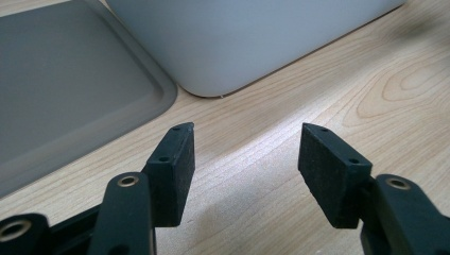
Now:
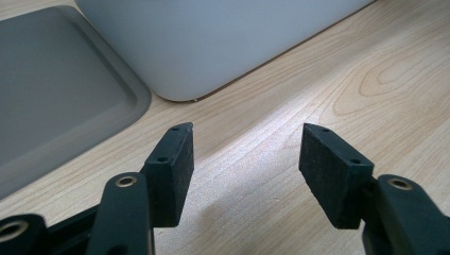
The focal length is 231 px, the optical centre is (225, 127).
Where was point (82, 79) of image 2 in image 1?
[109, 69]
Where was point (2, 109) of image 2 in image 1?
[34, 95]
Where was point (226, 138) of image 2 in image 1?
[252, 134]
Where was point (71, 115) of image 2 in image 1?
[100, 104]
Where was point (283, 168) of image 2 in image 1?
hidden
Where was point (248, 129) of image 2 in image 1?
[274, 126]
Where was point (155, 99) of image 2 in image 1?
[181, 93]
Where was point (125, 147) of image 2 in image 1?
[153, 137]
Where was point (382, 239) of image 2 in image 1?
on the gripper
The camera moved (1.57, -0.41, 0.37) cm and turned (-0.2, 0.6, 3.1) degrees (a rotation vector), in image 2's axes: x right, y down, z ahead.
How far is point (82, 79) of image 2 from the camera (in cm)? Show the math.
Match in image 1: (109, 69)
Lens distortion: small
With the camera's turn undone = (109, 69) rotated by (0.2, -0.6, -3.1) degrees = (103, 74)
Disparity in x = 103 - 82 = 21 px
Pixels from centre = 103 - 225 = -122 px
Depth = (focal length * move right - pixels from centre * move ahead) / disparity = (231 * 1.57 - (-122) * 0.37) / 21 = (362.67 - (-45.14)) / 21 = 407.81 / 21 = 19.4 cm
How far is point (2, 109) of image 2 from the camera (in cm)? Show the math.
Match in image 1: (34, 95)
Lens distortion: small
With the camera's turn undone = (34, 95) rotated by (0.2, -0.6, -3.1) degrees = (28, 104)
Disparity in x = 28 - 2 = 26 px
Pixels from centre = 28 - 225 = -197 px
Depth = (focal length * move right - pixels from centre * move ahead) / disparity = (231 * 1.57 - (-197) * 0.37) / 26 = (362.67 - (-72.89)) / 26 = 435.56 / 26 = 16.8 cm
